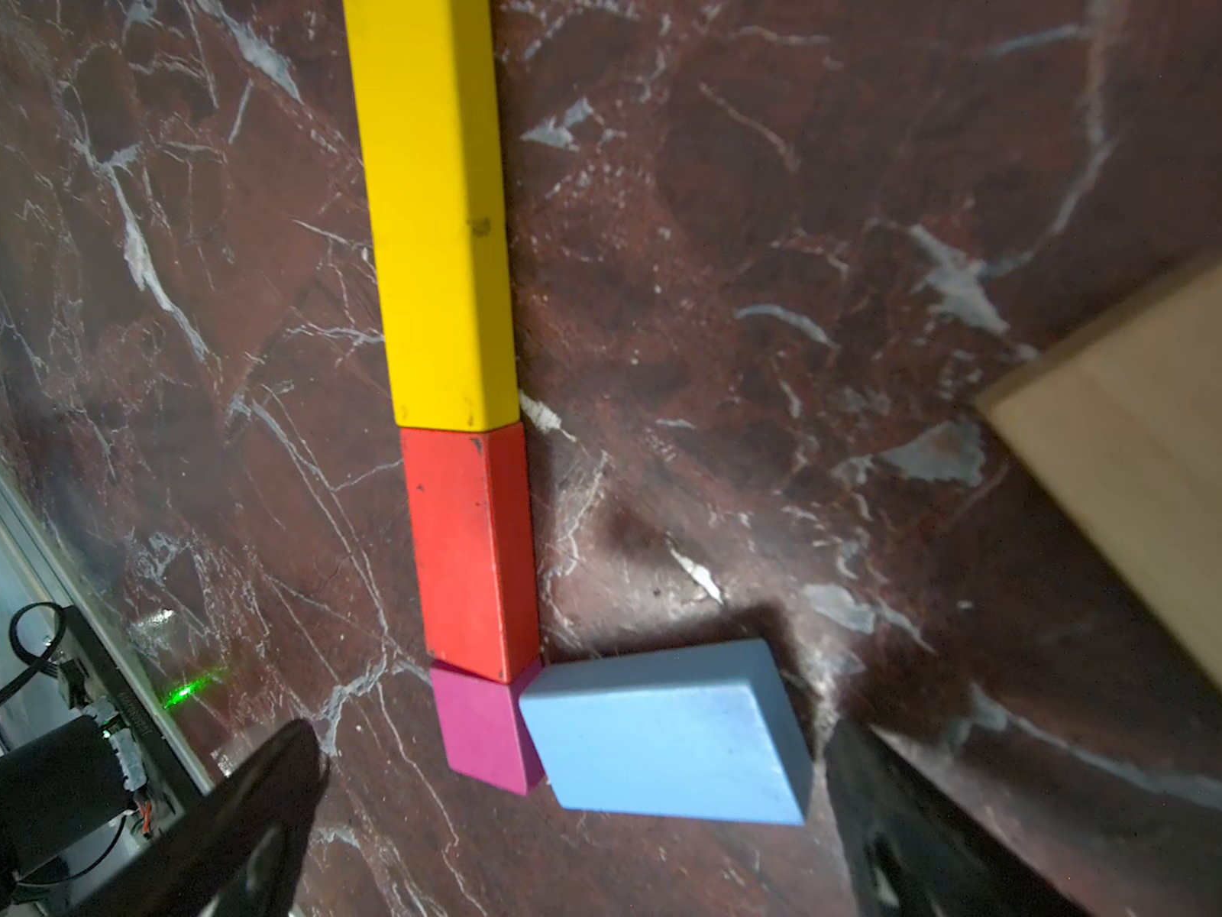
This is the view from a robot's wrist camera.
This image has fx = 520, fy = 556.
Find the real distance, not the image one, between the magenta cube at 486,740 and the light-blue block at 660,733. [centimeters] 5.3 cm
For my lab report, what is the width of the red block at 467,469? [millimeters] 32 mm
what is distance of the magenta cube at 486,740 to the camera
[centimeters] 13.8 cm
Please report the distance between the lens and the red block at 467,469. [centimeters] 12.1 cm
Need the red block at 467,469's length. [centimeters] 6.0 cm
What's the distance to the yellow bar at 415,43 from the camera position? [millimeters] 103 mm
